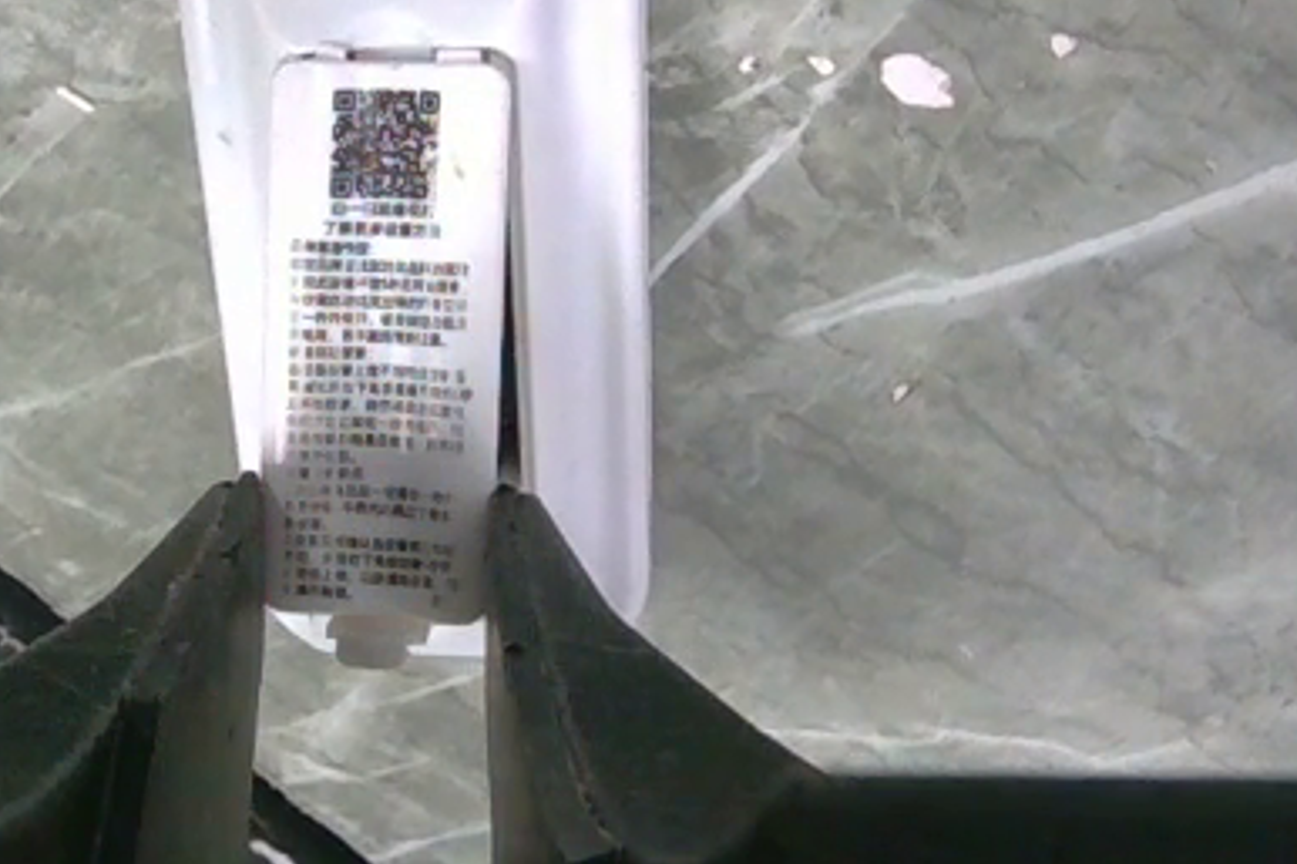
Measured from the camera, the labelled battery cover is 5.5in away.
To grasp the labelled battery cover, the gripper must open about 0.9in.
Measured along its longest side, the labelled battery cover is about 2.5in.
